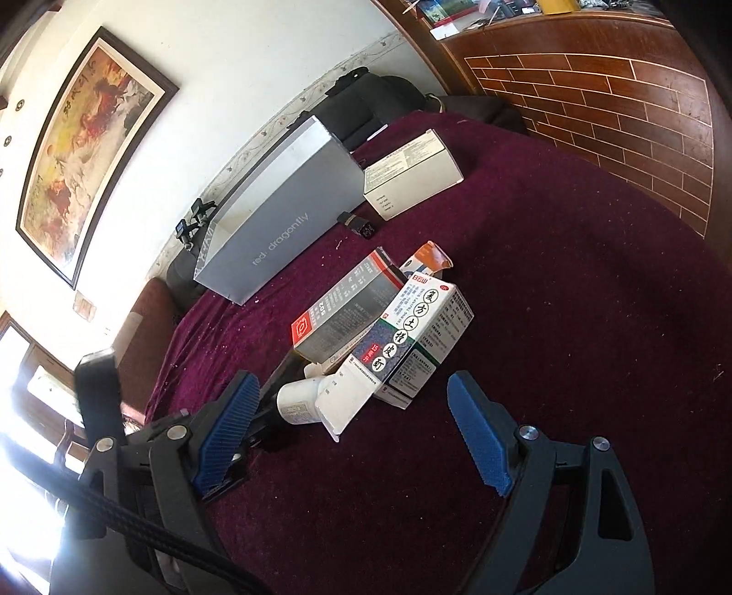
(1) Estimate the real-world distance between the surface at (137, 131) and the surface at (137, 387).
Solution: Approx. 143.7 centimeters.
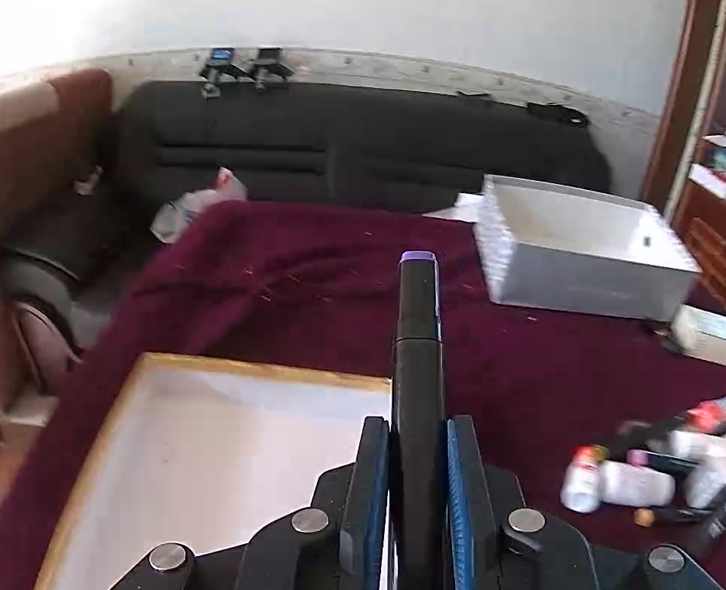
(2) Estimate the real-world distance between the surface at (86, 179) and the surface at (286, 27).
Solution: Approx. 85.7 centimeters.
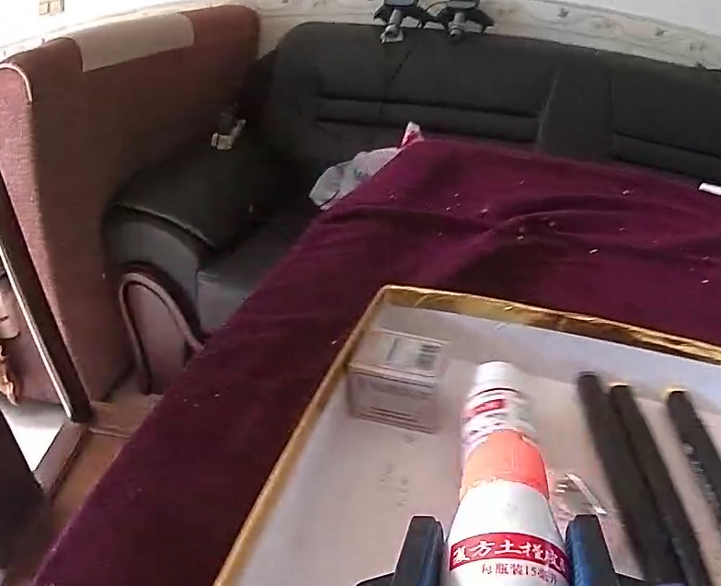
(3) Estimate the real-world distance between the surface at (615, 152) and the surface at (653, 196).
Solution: Approx. 84.3 centimeters.
